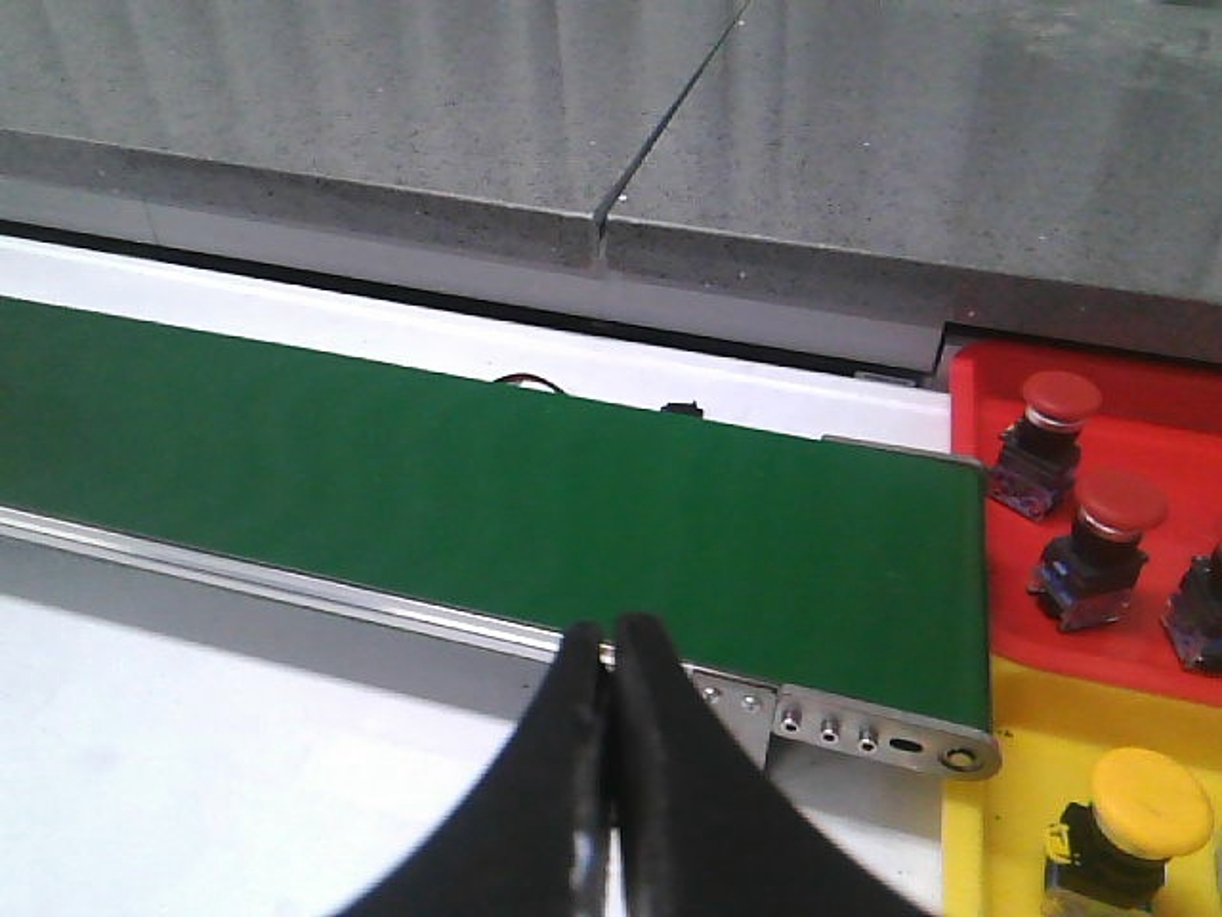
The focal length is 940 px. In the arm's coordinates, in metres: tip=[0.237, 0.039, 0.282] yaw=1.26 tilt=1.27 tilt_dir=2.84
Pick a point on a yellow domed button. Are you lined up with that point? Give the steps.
Yellow domed button: at (1152, 807)
Going straight down, the gripper lands: below the picture
Gap right in the picture ≈ 0.169 m
Gap up in the picture ≈ 0.099 m
Picture right, in the arm's axes = (cos(yaw), sin(yaw)) = (cos(1.26), sin(1.26)) = (0.306, 0.952)
Picture up, in the arm's axes = (-sin(yaw), cos(yaw)) = (-0.952, 0.306)
Move = gap right × picture right + gap up × picture up = 0.169 × (0.306, 0.952) + 0.099 × (-0.952, 0.306) = (-0.043, 0.191) m
Goal = tip + move = (0.237, 0.039) + (-0.043, 0.191) = (0.194, 0.230) m
Length of the move = √((-0.043)² + 0.191²) = 0.196 m
Lined up (within 0.02 m)? 0.196 ≥ 0.02, so no
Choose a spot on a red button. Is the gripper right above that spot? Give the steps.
Red button: at (1062, 396)
Going straight down, the gripper lands: below the picture
Gap right in the picture ≈ 0.219 m
Gap up in the picture ≈ 0.317 m
Picture right, in the arm's axes = (cos(yaw), sin(yaw)) = (cos(1.26), sin(1.26)) = (0.306, 0.952)
Picture up, in the arm's axes = (-sin(yaw), cos(yaw)) = (-0.952, 0.306)
Move = gap right × picture right + gap up × picture up = 0.219 × (0.306, 0.952) + 0.317 × (-0.952, 0.306) = (-0.235, 0.305) m
Goal = tip + move = (0.237, 0.039) + (-0.235, 0.305) = (0.002, 0.344) m
Length of the move = √((-0.235)² + 0.305²) = 0.385 m
Lined up (within 0.02 m)? 0.385 ≥ 0.02, so no
